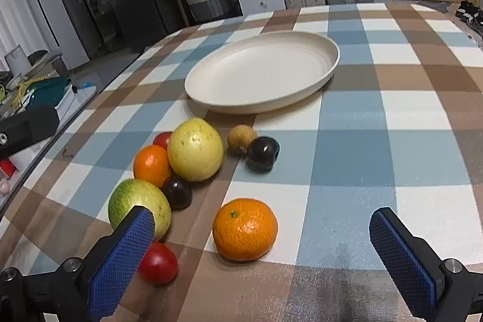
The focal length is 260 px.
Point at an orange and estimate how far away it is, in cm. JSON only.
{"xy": [245, 226], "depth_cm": 14.8}
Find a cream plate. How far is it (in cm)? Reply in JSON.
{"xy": [264, 72], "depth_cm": 34.3}
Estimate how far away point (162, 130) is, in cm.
30.3
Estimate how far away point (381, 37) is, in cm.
36.9
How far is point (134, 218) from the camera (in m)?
0.093
